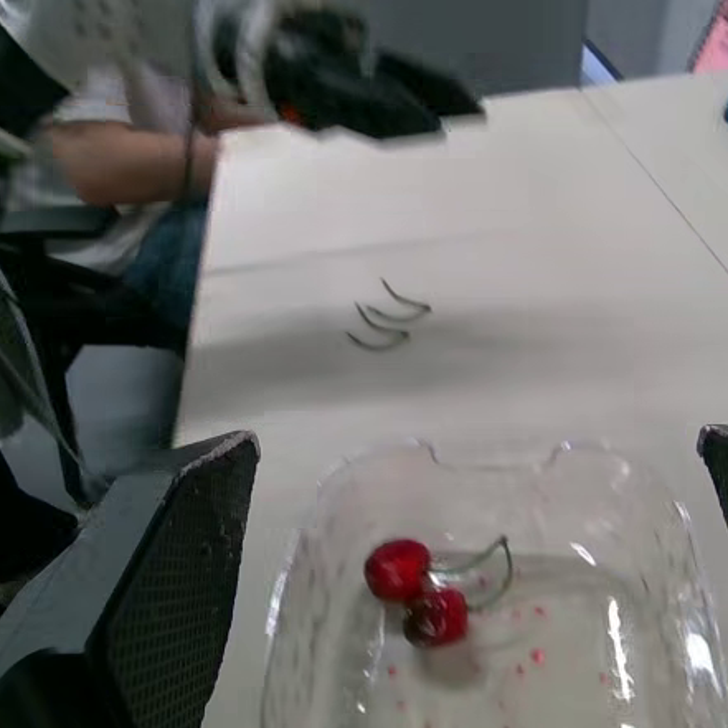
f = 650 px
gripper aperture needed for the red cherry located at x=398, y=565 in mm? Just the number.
28
